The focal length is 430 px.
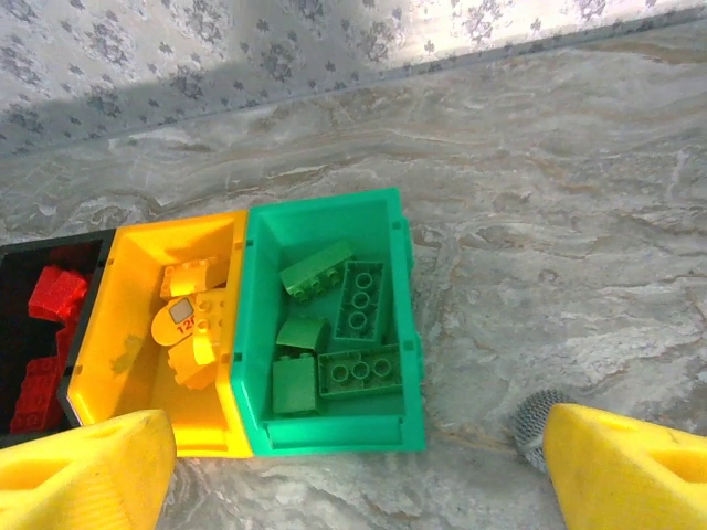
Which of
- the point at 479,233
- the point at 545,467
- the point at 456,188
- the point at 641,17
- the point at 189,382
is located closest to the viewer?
the point at 545,467

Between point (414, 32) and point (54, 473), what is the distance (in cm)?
50.6

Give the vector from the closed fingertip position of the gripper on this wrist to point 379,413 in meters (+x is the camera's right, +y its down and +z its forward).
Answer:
(0.017, 0.075, 0.228)

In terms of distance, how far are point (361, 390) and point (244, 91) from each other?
0.40 m

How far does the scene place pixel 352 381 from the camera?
1.068 ft

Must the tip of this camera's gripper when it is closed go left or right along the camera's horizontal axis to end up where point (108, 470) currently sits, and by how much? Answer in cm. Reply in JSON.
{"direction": "left", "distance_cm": 4.2}

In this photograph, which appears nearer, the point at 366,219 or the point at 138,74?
the point at 366,219

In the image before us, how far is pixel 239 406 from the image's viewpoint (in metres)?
0.28

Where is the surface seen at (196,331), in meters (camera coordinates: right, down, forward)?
(-0.121, 0.051, 0.329)

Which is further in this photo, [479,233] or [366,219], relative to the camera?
[479,233]

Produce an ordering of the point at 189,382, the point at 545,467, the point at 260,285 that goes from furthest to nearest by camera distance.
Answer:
the point at 189,382
the point at 260,285
the point at 545,467

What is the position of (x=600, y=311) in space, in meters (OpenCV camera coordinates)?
(0.188, 0.036, 0.327)

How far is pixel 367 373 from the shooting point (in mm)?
318

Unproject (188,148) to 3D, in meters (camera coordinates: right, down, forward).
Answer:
(-0.199, -0.140, 0.512)

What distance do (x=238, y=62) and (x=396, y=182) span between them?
24.4cm

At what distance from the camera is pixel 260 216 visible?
1.105 ft

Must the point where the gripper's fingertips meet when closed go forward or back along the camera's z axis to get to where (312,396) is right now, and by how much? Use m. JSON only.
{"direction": "forward", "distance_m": 0.215}

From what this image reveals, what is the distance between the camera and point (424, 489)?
0.30 metres

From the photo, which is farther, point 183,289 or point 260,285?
point 183,289

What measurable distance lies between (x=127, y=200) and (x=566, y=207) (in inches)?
18.19

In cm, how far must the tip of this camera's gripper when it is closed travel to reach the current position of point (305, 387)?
22.8

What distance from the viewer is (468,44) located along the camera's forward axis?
484 millimetres

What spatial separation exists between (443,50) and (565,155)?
0.19m

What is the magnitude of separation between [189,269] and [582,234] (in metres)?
0.33

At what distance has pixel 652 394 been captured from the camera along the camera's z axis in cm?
29.4

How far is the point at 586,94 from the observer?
1.399 ft

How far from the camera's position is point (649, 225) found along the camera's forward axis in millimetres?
351
